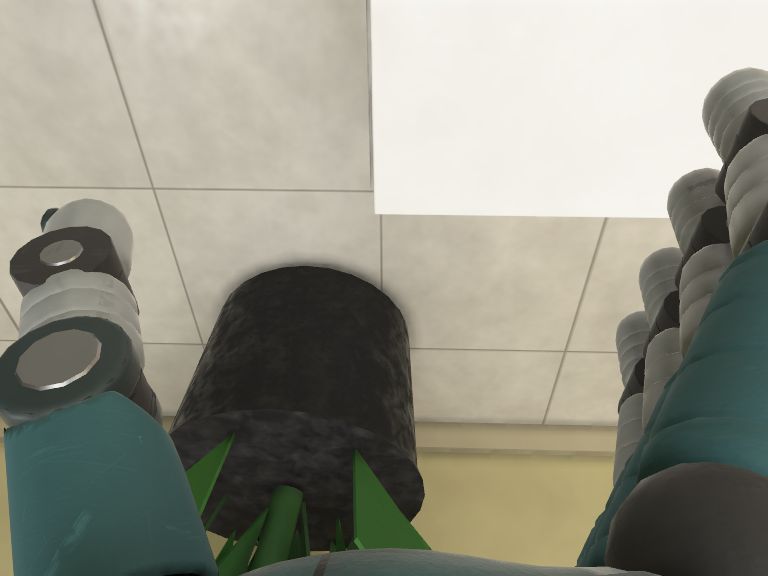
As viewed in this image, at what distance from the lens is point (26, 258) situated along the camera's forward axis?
4.71 inches

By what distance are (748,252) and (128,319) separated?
4.24 inches

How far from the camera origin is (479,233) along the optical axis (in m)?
1.420

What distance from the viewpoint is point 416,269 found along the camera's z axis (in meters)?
1.504

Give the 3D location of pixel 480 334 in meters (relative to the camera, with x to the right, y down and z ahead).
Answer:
(0.284, 0.137, 1.659)

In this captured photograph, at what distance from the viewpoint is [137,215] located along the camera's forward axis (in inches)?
55.74

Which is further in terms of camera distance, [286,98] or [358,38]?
[286,98]

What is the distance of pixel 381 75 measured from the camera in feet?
1.305

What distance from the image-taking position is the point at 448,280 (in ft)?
5.005

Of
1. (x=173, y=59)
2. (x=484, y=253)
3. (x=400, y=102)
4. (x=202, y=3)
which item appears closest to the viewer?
(x=400, y=102)

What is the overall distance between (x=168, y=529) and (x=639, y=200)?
18.15 inches

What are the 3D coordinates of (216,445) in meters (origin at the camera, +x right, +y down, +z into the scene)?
(-0.353, 0.332, 1.191)

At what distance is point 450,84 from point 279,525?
109.3cm

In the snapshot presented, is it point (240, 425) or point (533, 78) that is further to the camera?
point (240, 425)

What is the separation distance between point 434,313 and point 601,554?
1.546 m

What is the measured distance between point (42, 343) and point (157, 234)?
1.460 meters

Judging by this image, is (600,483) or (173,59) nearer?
(173,59)

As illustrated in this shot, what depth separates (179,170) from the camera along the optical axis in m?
1.327

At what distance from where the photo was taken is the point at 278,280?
1.450 m

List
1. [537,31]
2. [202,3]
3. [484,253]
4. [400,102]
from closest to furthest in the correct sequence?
[537,31]
[400,102]
[202,3]
[484,253]

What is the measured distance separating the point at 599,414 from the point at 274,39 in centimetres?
152.5

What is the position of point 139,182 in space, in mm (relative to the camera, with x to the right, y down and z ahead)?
(-585, -253, 1352)

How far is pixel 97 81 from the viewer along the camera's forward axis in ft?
3.908
